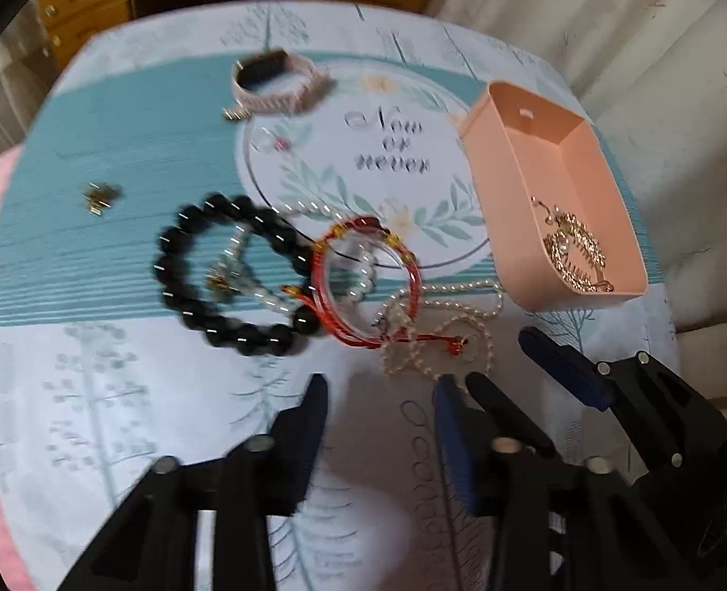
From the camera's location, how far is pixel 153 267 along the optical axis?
0.139 m

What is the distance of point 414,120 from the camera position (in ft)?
0.725

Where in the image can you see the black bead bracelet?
(233, 277)

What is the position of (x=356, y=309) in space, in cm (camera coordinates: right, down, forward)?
(-0.3, 0.8, 16.9)

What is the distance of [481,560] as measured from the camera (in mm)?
140

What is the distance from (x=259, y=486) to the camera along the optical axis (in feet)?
0.224

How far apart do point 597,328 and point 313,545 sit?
25.1 cm

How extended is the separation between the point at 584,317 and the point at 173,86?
0.374 metres

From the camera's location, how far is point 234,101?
19.2 centimetres

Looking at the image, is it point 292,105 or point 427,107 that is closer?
point 292,105

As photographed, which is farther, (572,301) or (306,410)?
(572,301)

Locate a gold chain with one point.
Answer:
(576,256)

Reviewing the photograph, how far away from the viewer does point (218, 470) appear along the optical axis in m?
0.072

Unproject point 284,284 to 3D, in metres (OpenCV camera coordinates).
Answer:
(-0.041, -0.006, 0.164)

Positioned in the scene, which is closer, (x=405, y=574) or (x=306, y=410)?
(x=306, y=410)

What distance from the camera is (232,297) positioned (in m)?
0.156

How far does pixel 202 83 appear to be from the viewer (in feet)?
0.627

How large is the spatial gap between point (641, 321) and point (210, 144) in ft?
1.308

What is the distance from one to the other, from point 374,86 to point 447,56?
0.128m
